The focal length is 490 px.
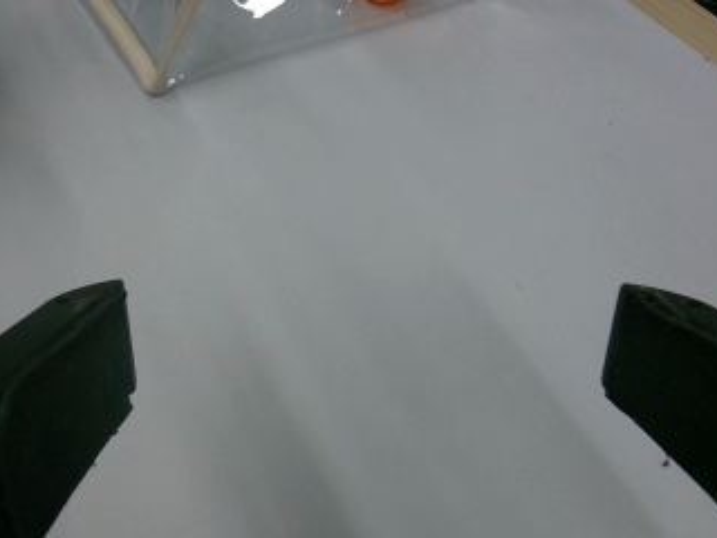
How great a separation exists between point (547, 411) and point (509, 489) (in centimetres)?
3.6

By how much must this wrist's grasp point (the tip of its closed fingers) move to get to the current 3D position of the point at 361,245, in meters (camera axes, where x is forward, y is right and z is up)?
(0.112, 0.000, 0.017)

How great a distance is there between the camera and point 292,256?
21.6 centimetres

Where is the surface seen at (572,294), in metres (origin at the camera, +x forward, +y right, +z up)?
(0.228, 0.097, -0.012)

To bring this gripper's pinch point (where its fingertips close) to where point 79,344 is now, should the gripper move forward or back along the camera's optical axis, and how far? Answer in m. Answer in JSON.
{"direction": "back", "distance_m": 0.046}

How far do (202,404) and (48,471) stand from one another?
123 mm

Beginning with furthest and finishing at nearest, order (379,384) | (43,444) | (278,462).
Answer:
(379,384), (278,462), (43,444)

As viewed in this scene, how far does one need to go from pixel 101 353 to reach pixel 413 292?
0.516 ft

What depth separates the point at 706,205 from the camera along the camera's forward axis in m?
0.270

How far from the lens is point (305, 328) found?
20.0cm

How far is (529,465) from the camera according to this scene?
0.614ft

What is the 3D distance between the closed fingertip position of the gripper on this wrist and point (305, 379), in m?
0.088

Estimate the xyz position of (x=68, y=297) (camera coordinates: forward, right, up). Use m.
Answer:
(0.074, -0.046, -0.004)

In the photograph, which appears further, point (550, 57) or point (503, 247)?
point (550, 57)

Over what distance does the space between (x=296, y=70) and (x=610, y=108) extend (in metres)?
0.187

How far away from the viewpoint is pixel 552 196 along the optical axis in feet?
0.842

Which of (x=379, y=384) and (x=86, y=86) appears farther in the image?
(x=86, y=86)

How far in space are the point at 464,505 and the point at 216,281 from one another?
130mm

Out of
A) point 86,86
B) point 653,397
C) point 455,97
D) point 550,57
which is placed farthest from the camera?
point 550,57

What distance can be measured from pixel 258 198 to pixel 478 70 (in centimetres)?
16.4

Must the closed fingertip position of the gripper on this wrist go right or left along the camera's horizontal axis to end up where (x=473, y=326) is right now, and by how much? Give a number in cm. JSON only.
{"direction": "right", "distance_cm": 4.8}

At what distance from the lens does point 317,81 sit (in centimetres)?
27.4

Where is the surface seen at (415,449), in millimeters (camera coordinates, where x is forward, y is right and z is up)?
(183, 21, -67)

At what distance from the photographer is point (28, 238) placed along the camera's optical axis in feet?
0.658

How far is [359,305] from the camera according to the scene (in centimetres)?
20.9

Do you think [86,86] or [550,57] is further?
[550,57]

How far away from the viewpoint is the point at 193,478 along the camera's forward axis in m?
0.166
